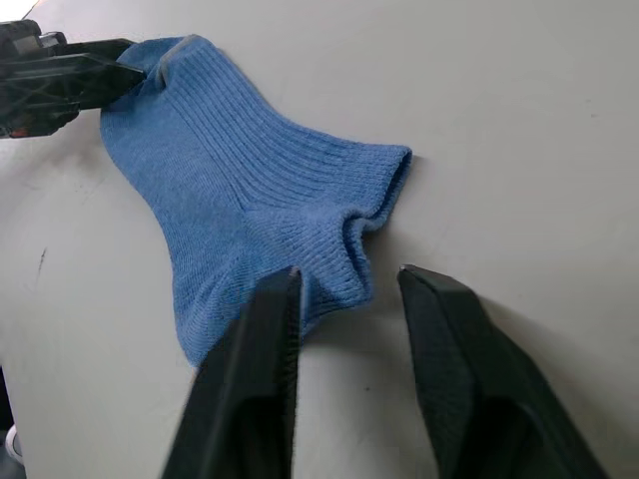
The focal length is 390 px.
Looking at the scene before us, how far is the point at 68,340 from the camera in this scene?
166 millimetres

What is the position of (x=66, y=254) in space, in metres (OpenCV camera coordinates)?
(-0.130, 0.008, 0.200)

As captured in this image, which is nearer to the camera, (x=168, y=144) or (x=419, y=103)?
(x=419, y=103)

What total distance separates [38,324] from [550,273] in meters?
0.21

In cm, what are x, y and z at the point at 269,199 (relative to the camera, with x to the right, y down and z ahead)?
(-1.8, -1.5, 14.2)

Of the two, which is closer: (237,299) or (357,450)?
(357,450)

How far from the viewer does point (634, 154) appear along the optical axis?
0.303 ft

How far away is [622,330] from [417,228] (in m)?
0.05

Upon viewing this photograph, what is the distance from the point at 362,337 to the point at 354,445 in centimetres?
2.5

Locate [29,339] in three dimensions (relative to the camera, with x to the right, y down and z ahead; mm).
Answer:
(-137, 47, 182)

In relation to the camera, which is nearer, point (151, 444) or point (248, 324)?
point (248, 324)

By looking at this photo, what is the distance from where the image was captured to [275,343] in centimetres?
6.4

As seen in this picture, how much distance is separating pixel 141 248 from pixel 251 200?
62 mm

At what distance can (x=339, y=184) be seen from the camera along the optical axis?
12.7 cm

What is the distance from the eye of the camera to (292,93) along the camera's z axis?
0.16 metres

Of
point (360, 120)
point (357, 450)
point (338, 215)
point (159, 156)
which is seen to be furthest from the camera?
point (159, 156)

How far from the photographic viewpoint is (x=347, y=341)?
103 millimetres

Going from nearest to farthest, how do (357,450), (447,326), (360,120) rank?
(447,326) → (357,450) → (360,120)

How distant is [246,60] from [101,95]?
94mm

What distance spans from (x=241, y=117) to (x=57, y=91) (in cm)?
12.1

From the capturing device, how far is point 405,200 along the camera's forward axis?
11.3 cm

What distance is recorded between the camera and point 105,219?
198 millimetres

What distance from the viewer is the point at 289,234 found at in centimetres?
12.2
